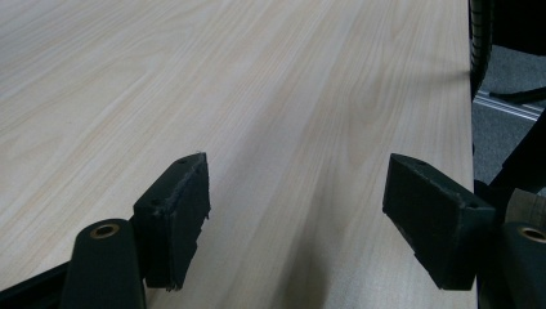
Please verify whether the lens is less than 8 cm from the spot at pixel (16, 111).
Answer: No
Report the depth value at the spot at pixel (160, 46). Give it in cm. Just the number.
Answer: 22.2
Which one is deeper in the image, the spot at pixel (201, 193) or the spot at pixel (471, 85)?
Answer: spot at pixel (471, 85)
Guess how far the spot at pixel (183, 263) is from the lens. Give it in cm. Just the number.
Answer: 7.7
